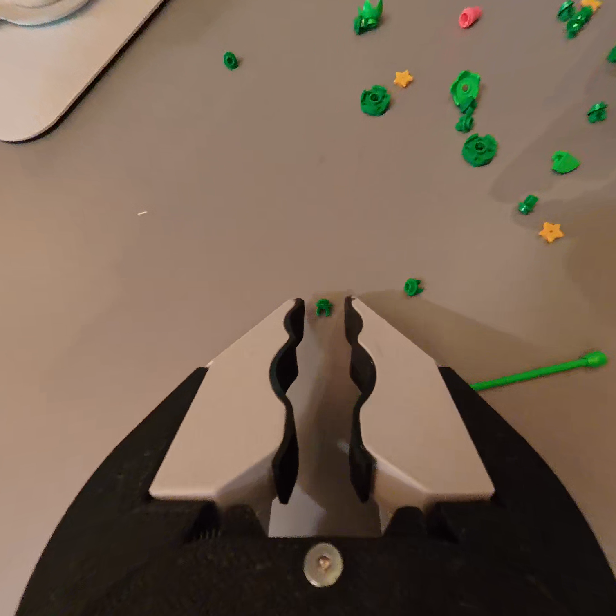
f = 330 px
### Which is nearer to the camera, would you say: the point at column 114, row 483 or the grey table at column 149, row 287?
The point at column 114, row 483 is nearer.

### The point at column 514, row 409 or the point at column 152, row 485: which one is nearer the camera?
Closer: the point at column 152, row 485

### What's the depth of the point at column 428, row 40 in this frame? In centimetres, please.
Roughly 20.2 centimeters.

